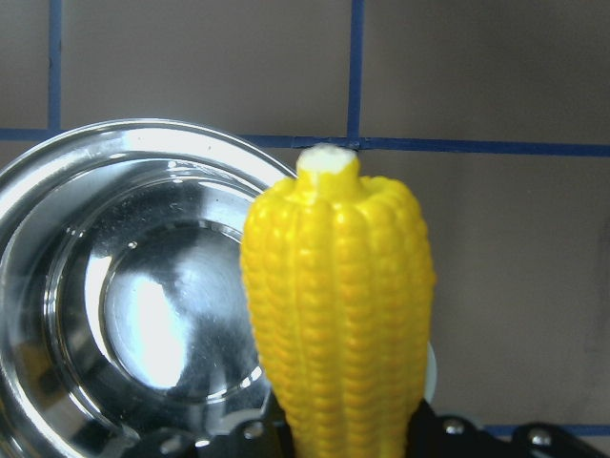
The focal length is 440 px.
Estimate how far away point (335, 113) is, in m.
0.361
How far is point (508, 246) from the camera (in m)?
0.370
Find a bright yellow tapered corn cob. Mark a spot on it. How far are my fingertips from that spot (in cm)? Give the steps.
Where the fingertips would meet: at (339, 390), depth: about 16.0 cm
Bright yellow tapered corn cob: at (337, 271), depth: about 10.2 cm
Forward = object depth - fingertip depth = 10.2 - 16.0 = -5.8 cm
Right of the fingertips: about -0.5 cm
Down from the fingertips: about -4.8 cm
Straight-line distance = sqrt(forward^2 + right^2 + down^2) = sqrt((-5.8)^2 + (-0.5)^2 + (-4.8)^2) = 7.5 cm
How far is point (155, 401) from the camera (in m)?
0.333
